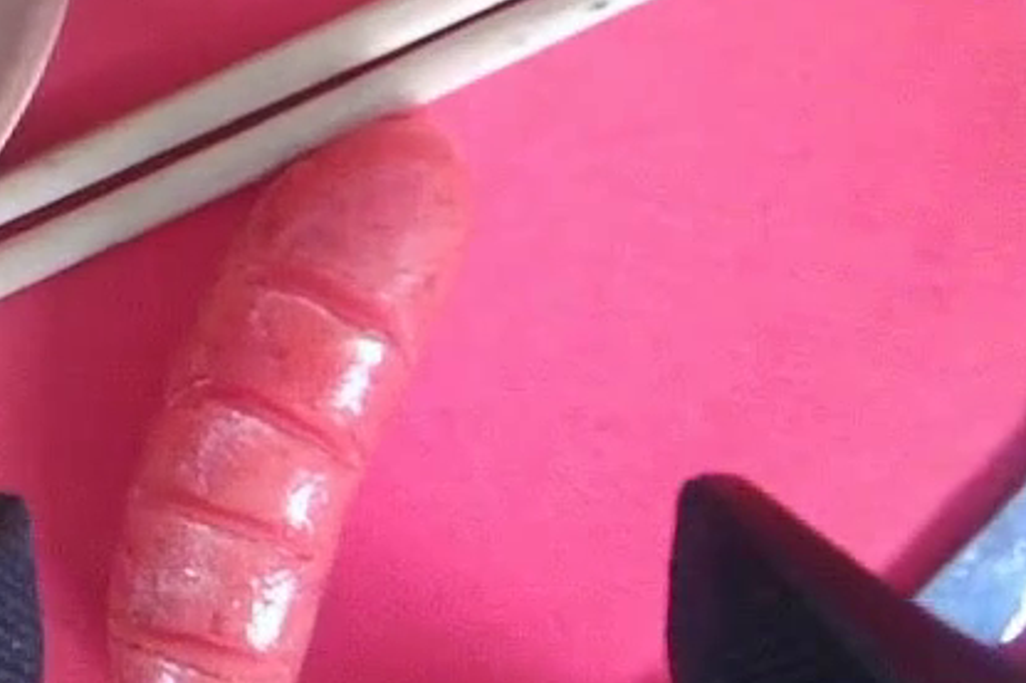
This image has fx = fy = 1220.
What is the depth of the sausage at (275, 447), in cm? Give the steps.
True size ≈ 2.7 cm
Opposite edges: (160, 404), (359, 479)
Size in pixels = √((359 − 160)² + (479 − 404)²) = 213 px
Depth = focal length × true size / size in pixels = 1220 × 2.7 / 213 = 15.5 cm
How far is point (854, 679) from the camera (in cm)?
8.1
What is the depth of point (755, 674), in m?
0.10
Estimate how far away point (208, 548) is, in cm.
15.2
